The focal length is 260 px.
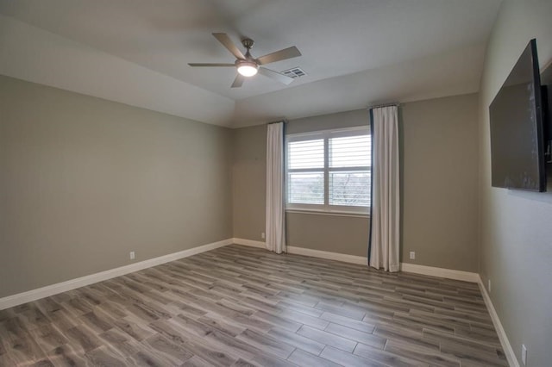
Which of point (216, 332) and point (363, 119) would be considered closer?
point (216, 332)

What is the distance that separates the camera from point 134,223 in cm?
438

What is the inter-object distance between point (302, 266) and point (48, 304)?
3.56 m

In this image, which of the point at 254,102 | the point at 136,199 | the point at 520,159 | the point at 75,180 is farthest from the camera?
the point at 254,102

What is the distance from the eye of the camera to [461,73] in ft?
11.5

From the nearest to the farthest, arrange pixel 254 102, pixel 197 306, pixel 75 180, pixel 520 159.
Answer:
pixel 520 159 → pixel 197 306 → pixel 75 180 → pixel 254 102

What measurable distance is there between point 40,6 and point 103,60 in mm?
1002

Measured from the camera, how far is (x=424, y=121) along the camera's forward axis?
4098mm

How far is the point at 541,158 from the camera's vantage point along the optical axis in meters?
1.26

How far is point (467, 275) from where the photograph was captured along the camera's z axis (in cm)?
378

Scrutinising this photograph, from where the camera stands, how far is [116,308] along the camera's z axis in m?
3.04

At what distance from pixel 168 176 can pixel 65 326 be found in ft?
9.10

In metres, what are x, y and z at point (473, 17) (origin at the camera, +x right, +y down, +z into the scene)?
(1.97, -1.65, 2.55)

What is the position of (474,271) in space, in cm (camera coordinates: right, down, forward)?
(291, 129, 374)

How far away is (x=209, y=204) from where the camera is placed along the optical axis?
572 centimetres

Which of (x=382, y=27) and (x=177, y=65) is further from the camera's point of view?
(x=177, y=65)

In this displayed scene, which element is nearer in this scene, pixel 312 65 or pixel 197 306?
pixel 197 306

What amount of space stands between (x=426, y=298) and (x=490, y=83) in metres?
2.63

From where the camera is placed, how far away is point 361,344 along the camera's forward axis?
235cm

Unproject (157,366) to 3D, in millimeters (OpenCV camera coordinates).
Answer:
(-964, 1490, 2082)

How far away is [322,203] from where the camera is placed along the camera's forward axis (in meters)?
5.13

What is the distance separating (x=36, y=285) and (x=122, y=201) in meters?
1.48

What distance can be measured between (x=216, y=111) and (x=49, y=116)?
2.72m
